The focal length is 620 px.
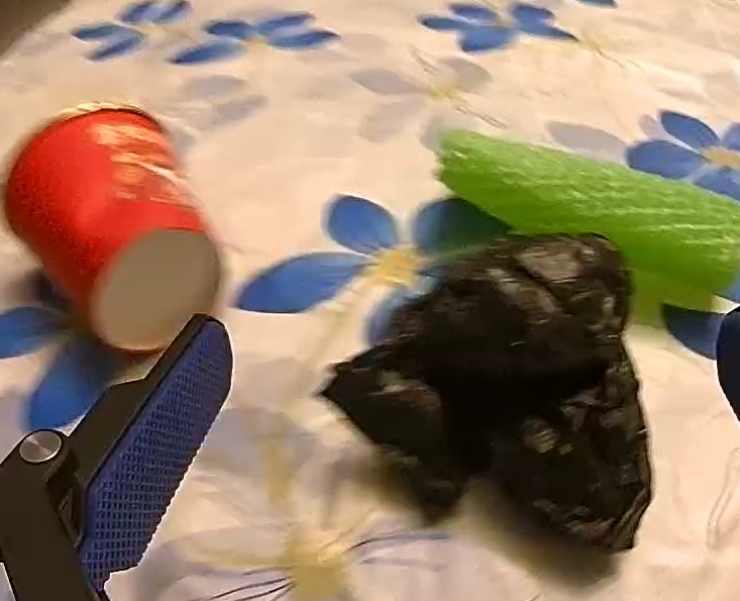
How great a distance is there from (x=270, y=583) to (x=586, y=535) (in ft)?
0.280

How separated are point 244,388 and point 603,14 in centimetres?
38.3

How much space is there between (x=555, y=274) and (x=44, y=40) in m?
0.466

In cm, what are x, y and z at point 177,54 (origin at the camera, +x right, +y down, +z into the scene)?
(-13.9, -16.1, 38.8)

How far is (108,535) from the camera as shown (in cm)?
7.6

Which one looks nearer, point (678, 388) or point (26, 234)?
point (678, 388)

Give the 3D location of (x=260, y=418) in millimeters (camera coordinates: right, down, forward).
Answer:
(-36, 40, 198)

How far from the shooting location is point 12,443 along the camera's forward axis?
0.622 feet

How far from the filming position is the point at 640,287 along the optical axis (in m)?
0.213

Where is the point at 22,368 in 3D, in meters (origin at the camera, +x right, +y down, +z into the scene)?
(-0.136, 0.034, 0.213)

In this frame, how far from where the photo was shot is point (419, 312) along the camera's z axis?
16.9 centimetres

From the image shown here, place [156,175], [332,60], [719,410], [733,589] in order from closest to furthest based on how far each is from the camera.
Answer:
1. [733,589]
2. [719,410]
3. [156,175]
4. [332,60]

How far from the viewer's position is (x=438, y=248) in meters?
0.247

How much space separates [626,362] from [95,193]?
0.176 metres

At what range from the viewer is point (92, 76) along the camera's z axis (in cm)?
37.9

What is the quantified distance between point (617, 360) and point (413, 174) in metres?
0.153

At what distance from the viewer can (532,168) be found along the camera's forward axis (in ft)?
0.713

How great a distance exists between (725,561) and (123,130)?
0.830 ft

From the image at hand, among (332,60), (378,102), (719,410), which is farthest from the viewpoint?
(332,60)

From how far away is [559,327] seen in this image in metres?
0.150

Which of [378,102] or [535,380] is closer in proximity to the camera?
[535,380]

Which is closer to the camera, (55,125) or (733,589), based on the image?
(733,589)

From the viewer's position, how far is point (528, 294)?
0.498ft
